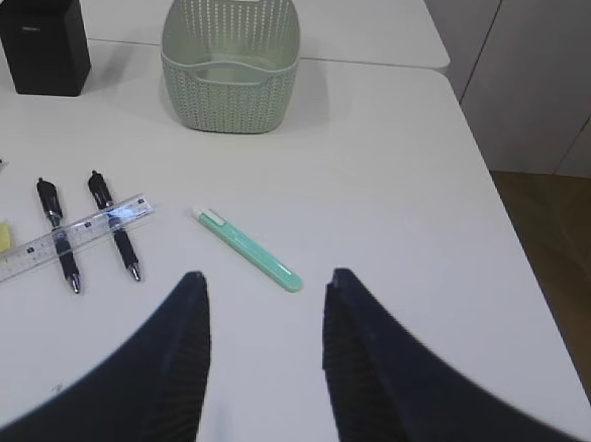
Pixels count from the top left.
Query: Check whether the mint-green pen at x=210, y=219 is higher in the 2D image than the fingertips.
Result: yes
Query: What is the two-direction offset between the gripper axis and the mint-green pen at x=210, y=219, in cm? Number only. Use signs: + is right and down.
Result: -4.5, 15.2
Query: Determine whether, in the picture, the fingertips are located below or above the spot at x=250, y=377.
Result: above
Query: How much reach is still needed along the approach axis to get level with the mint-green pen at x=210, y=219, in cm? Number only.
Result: 30.9
